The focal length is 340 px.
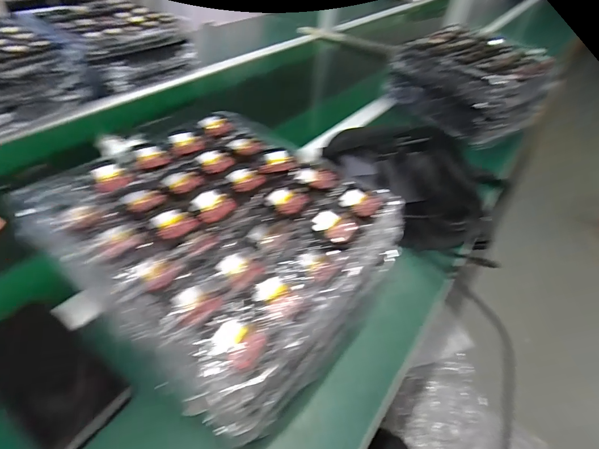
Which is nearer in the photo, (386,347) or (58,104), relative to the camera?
(386,347)

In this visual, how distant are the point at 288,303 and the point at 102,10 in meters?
0.97

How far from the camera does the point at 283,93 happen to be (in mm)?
1494

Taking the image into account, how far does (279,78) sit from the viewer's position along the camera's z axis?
1.46 metres

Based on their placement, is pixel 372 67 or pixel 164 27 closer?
pixel 164 27

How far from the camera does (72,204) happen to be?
337 millimetres

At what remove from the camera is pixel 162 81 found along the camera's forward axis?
87.0cm

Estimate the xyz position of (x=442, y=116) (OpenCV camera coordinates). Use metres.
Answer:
(0.323, -0.244, 0.775)

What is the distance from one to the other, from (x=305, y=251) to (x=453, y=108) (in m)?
0.61

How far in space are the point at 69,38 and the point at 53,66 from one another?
0.07 meters

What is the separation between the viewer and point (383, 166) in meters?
0.55

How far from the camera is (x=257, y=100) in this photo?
153.1cm

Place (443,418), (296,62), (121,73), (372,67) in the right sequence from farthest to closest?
(296,62) → (372,67) → (443,418) → (121,73)

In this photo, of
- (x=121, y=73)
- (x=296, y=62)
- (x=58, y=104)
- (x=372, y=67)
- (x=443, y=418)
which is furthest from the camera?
(x=296, y=62)

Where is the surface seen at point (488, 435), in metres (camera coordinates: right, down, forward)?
(0.496, 0.556, 0.903)

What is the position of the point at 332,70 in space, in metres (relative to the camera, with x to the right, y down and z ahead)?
(0.131, -0.610, 1.361)

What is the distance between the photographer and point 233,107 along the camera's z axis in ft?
5.11

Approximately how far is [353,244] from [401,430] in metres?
0.87

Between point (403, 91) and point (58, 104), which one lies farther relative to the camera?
point (403, 91)

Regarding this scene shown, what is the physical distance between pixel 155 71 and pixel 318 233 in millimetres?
761

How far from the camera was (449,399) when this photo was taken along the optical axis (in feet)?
3.21

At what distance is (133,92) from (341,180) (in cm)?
69.2

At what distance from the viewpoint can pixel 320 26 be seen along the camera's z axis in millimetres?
1314
